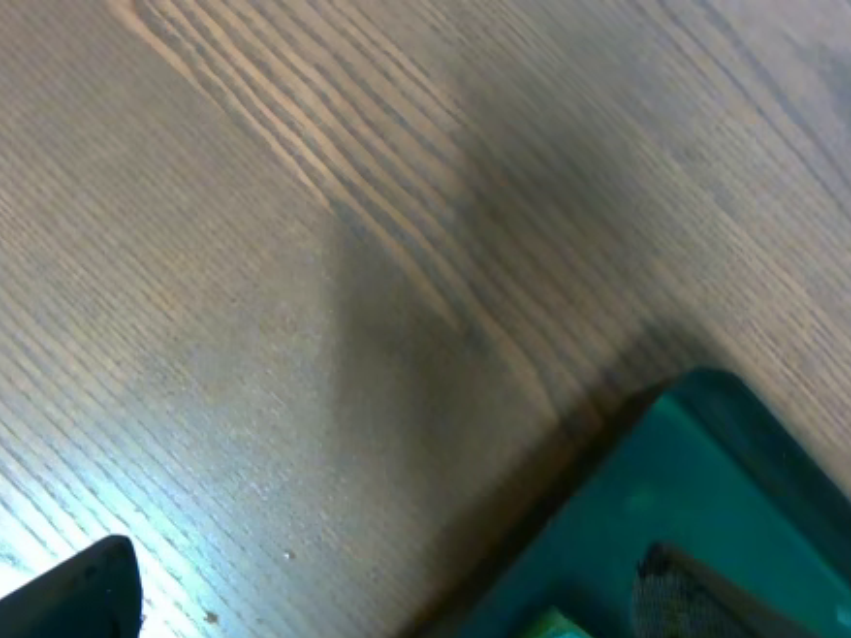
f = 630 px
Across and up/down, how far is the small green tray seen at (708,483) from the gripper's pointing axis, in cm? right: 14.6, down: 10.8
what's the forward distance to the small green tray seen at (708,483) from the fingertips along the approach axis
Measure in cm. 15.9
